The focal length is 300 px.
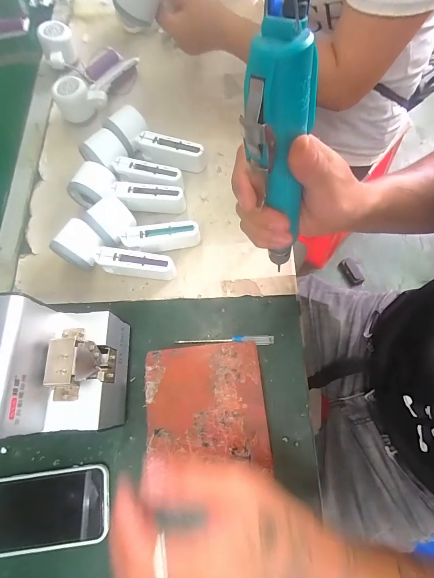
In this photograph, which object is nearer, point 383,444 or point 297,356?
point 297,356

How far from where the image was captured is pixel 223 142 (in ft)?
1.644

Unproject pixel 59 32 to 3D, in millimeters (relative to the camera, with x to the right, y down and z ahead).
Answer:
(-283, -463, 549)

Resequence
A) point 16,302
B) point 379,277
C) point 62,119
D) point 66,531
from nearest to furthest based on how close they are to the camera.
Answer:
point 16,302
point 66,531
point 62,119
point 379,277

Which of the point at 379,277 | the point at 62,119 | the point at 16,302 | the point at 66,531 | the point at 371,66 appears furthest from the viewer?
the point at 379,277

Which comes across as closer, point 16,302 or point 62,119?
point 16,302

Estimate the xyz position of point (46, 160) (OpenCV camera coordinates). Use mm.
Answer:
(-285, -216, 511)

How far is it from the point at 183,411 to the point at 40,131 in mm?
542

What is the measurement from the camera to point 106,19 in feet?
2.023

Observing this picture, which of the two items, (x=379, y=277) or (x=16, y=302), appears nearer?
(x=16, y=302)

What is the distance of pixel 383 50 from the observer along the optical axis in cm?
41.2

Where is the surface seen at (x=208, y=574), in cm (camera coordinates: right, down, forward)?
(-0.5, 17.4, 18.6)

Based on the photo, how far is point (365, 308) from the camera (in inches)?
20.98

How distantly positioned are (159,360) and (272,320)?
0.504 feet

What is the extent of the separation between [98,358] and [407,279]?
4.129ft

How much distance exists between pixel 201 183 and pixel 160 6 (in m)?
0.243

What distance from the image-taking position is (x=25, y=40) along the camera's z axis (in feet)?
2.071

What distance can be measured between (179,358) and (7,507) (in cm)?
24.8

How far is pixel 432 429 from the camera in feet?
1.039

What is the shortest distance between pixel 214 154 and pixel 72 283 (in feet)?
0.980

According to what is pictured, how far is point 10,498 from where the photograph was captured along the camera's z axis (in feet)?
1.114

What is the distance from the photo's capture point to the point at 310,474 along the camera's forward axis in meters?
0.345

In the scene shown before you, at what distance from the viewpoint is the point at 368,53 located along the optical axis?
0.416 m
